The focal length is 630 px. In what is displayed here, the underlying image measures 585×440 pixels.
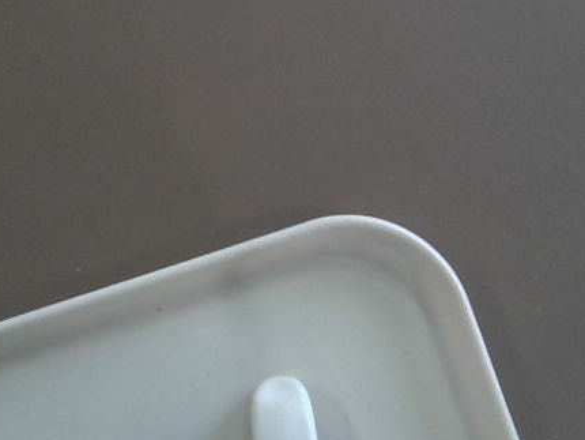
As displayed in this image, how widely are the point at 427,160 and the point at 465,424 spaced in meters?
0.08

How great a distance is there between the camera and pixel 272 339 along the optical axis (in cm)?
18.3

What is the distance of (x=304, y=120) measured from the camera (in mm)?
194

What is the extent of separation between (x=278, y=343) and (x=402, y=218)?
5.3 centimetres

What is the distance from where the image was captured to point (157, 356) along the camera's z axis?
7.13 inches

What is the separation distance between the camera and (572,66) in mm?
201

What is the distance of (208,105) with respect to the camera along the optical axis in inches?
7.61

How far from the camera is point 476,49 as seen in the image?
20.0 centimetres

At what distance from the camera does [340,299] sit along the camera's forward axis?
18.6 centimetres

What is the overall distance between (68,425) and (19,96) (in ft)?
0.33

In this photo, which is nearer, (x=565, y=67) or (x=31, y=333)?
(x=31, y=333)

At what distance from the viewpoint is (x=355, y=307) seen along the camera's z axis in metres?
0.19

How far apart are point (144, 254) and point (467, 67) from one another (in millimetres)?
114

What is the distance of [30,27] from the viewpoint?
0.633 feet

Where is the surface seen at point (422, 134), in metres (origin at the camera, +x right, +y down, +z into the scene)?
(0.040, -0.026, 0.196)

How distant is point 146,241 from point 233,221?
27mm

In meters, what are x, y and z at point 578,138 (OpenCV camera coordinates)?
(0.088, -0.025, 0.199)

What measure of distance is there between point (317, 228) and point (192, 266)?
0.04m

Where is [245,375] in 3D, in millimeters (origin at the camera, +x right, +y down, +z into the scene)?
(-14, 45, 182)
